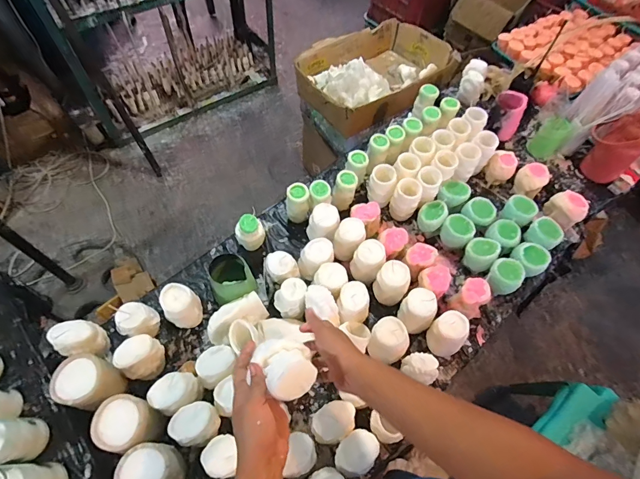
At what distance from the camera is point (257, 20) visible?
7.486ft

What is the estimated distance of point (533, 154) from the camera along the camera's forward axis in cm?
104.9

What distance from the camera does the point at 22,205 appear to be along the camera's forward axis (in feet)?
5.39

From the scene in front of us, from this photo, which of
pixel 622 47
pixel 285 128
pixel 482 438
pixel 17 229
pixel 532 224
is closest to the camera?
pixel 482 438

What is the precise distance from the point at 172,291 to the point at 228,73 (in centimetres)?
164.6

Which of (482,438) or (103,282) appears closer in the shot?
(482,438)

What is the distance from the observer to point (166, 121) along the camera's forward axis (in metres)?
1.93

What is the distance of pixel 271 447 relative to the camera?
1.448ft

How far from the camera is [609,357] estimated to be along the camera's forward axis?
1.44 m

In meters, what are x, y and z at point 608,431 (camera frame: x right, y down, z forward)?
(0.729, 0.487, 0.917)

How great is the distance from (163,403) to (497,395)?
1.24m

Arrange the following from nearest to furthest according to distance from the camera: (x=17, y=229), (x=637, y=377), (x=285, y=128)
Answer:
(x=637, y=377) < (x=17, y=229) < (x=285, y=128)

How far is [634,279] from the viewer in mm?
1568

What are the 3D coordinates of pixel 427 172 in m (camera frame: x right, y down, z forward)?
(0.253, -0.156, 0.873)

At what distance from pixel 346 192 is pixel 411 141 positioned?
0.24 meters

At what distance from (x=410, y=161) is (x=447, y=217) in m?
0.16

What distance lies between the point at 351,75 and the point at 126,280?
1.02m

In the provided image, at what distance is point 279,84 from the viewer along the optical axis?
2081mm

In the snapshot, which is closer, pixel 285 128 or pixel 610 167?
pixel 610 167

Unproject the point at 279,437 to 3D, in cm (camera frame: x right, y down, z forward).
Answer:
(-5.1, 25.2, 46.3)

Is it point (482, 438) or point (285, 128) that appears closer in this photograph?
point (482, 438)

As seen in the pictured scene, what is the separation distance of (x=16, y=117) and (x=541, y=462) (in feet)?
6.54

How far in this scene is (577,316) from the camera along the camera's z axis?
159.1 centimetres
